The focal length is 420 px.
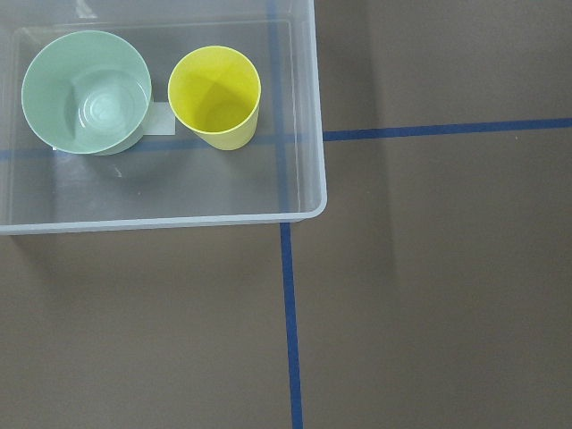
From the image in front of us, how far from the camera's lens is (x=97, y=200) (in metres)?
0.414

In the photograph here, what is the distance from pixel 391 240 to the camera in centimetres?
41.3

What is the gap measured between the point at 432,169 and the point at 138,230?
301 mm

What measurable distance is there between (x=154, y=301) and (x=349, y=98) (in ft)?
0.929

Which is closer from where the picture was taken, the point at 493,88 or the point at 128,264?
the point at 128,264

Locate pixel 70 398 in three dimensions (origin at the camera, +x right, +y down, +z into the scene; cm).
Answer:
(-20.4, 17.1, 39.1)

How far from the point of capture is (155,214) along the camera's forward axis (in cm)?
41.3

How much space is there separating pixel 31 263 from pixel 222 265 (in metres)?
0.187

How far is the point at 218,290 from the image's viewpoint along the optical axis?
40.5cm

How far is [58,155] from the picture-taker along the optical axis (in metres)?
0.419

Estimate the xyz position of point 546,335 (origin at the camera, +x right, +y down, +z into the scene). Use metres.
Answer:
(0.253, 0.115, 0.403)

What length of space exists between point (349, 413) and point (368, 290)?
117mm

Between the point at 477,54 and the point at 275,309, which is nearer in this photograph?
the point at 275,309

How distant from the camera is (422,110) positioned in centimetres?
43.0

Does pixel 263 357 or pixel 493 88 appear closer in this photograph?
pixel 263 357

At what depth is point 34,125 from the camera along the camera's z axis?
0.380 m

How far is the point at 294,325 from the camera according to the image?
402mm

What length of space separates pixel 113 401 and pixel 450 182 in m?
0.390

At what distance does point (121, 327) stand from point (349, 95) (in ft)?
1.066

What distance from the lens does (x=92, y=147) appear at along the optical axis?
42.0cm

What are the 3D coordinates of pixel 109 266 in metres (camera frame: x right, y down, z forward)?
(-0.173, 0.049, 0.406)
